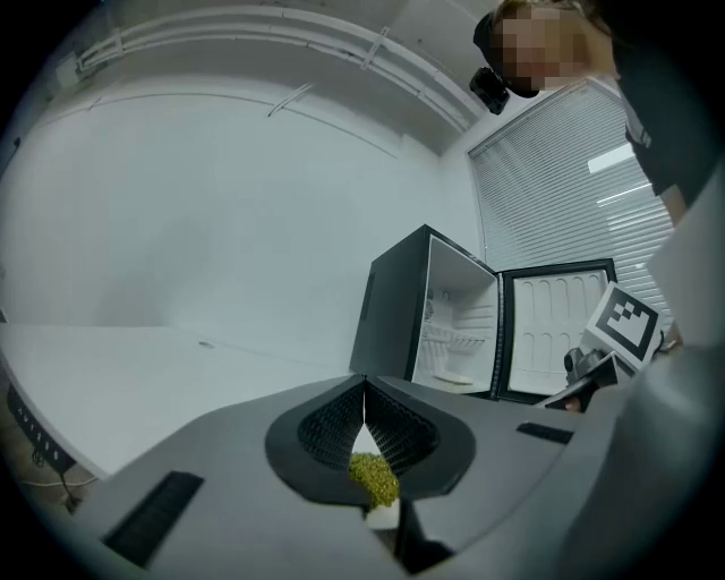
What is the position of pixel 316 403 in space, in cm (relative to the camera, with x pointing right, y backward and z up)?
(-2.1, -6.9, -5.2)

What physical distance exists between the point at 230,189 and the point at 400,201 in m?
0.910

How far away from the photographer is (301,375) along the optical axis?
0.520m

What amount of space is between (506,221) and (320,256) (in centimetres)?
95.4

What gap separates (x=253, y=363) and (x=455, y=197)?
1.467 metres

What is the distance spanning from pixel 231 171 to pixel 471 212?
4.365 feet

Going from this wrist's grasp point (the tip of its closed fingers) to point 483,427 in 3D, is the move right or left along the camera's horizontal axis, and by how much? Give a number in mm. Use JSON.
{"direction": "right", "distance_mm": 36}

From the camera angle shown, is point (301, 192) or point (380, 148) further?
point (380, 148)

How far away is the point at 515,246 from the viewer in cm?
63.4

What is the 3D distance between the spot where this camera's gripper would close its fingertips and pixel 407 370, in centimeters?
28.4

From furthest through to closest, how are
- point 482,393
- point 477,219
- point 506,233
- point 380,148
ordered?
point 380,148, point 477,219, point 506,233, point 482,393

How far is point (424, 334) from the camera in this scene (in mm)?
644

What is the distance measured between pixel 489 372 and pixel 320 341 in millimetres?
641

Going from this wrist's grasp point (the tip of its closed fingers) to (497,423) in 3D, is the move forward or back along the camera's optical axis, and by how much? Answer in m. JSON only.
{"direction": "back", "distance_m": 0.066}

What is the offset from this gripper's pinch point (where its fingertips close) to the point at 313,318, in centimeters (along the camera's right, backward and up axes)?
(-20.1, -54.9, -5.9)

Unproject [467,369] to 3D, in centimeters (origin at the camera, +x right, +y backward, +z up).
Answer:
(40.5, -56.5, -30.6)

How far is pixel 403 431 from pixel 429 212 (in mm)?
1221

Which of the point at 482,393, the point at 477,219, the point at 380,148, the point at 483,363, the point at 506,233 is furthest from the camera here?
the point at 380,148

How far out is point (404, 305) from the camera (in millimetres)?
428

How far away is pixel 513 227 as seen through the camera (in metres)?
0.657

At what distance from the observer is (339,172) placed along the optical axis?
0.834 m

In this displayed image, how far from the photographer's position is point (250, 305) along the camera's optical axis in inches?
22.71

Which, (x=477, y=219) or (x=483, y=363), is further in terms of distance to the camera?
(x=477, y=219)

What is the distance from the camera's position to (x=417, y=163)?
1134 mm

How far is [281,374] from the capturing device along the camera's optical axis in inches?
19.04

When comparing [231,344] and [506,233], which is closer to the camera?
[231,344]

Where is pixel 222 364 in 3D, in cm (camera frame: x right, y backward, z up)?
(-40.3, -39.2, -21.3)
